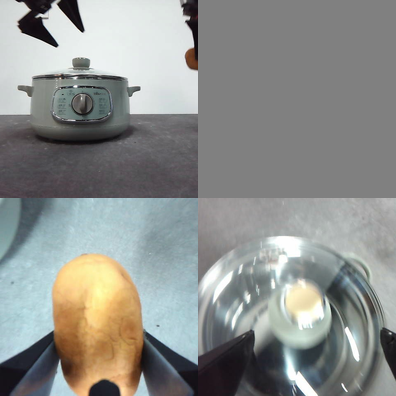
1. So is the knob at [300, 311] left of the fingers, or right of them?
To grasp the knob at [300, 311], the jaws have to slide left.
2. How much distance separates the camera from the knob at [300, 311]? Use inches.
Seen from the camera, the knob at [300, 311] lies at a depth of 7.2 in.
